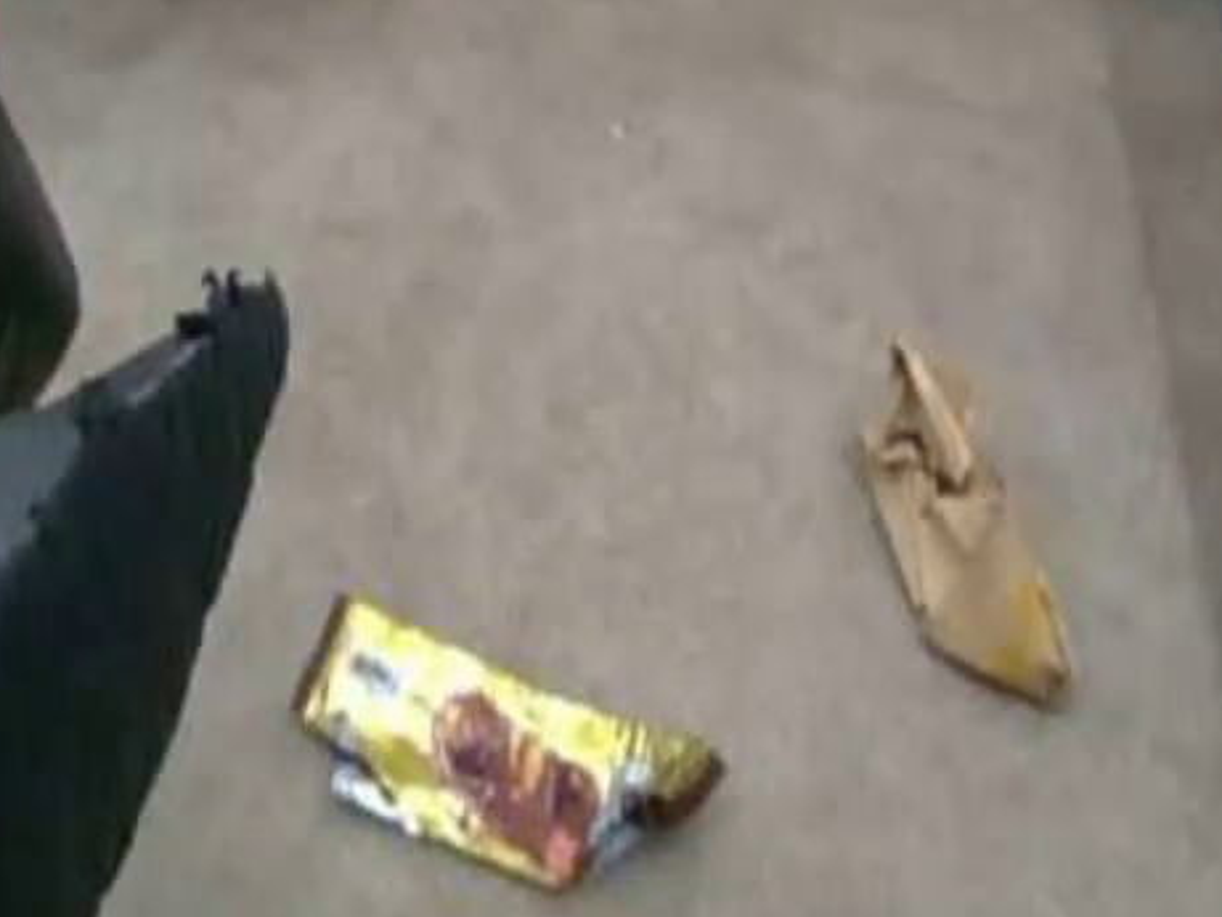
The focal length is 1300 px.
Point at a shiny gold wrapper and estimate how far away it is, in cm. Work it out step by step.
Position in the image: (494, 769)
Opposite edges: (303, 684), (656, 828)
Span in pixels = √((656 − 303)² + (828 − 684)²) = 381 px
True span ≈ 17.8 cm
Depth = focal length × true span ÷ span in pixels = 1300 × 17.8 ÷ 381 = 60.7 cm
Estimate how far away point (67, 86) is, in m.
1.016
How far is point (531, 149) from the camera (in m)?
1.020
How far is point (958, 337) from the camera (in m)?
0.902
